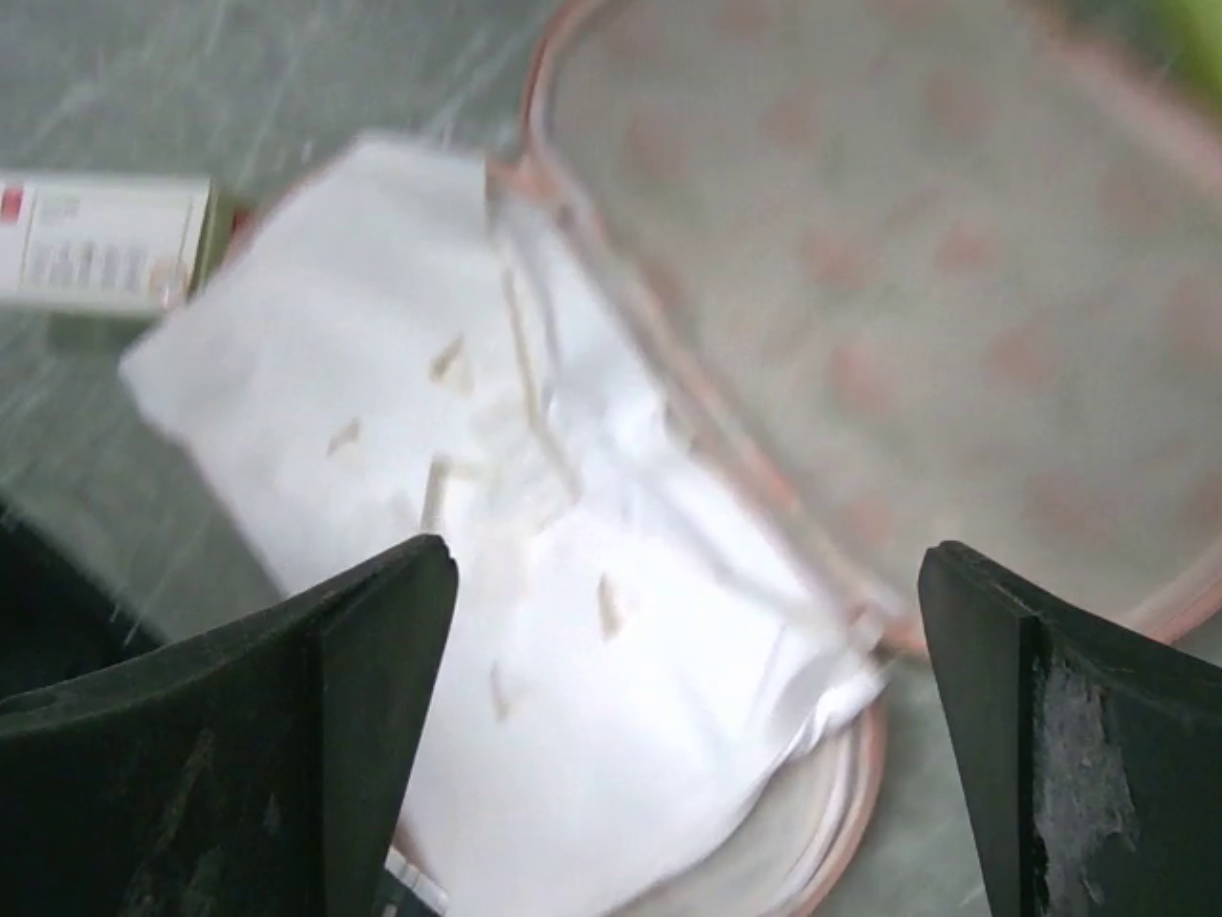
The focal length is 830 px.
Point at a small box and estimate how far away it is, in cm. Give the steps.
Position in the image: (104, 243)
Edges: (102, 313), (108, 174)
Size in pixels = sqrt((108 - 102)^2 + (313 - 174)^2) = 139 px
Real size: about 5.8 cm
Distance = focal length * real size / size in pixels = 830 * 5.8 / 139 = 34.6 cm
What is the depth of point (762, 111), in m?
0.31
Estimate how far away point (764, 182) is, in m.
0.31
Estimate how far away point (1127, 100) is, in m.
0.26
